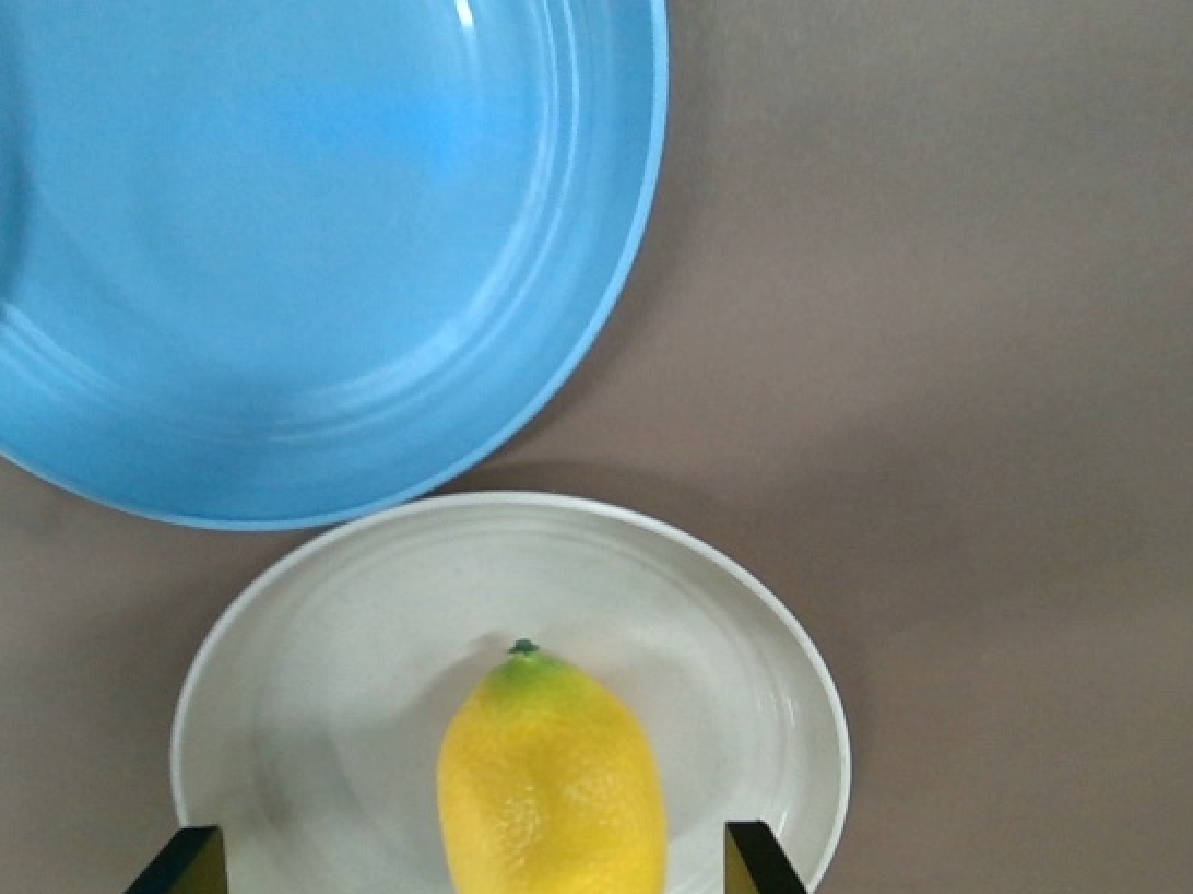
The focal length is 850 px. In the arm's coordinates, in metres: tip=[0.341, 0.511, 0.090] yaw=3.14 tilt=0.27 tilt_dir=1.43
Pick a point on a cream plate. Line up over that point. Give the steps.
Cream plate: pixel (309, 720)
Going straight down, the gripper lands at: (498, 666)
Offset right in the image ≈ -0.059 m
Offset up in the image ≈ -0.031 m
Image right, in the arm's axes = (cos(yaw), sin(yaw)) = (cos(3.14), sin(3.14)) = (-1.000, 0.002)
Image up, in the arm's axes = (-sin(yaw), cos(yaw)) = (-0.002, -1.000)
Move = offset right * image right + offset up * image up = -0.059 * (-1.000, 0.002) + (-0.031) * (-0.002, -1.000) = (0.059, 0.031) m
New position = tip + move = (0.341, 0.511) + (0.059, 0.031) = (0.400, 0.542) m
Length of the move = sqrt(0.059^2 + 0.031^2) = 0.067 m
Lined up before moving (within 0.02 m)? 0.067 >= 0.02, so no
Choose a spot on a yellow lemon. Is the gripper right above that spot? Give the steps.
Yellow lemon: pixel (551, 809)
Going straight down, the gripper lands at: (498, 666)
Offset right in the image ≈ 0.014 m
Offset up in the image ≈ -0.022 m
Image right, in the arm's axes = (cos(yaw), sin(yaw)) = (cos(3.14), sin(3.14)) = (-1.000, 0.002)
Image up, in the arm's axes = (-sin(yaw), cos(yaw)) = (-0.002, -1.000)
Move = offset right * image right + offset up * image up = 0.014 * (-1.000, 0.002) + (-0.022) * (-0.002, -1.000) = (-0.014, 0.022) m
New position = tip + move = (0.341, 0.511) + (-0.014, 0.022) = (0.327, 0.533) m
Length of the move = sqrt((-0.014)^2 + 0.022^2) = 0.026 m
Lined up (within 0.02 m)? 0.026 >= 0.02, so no
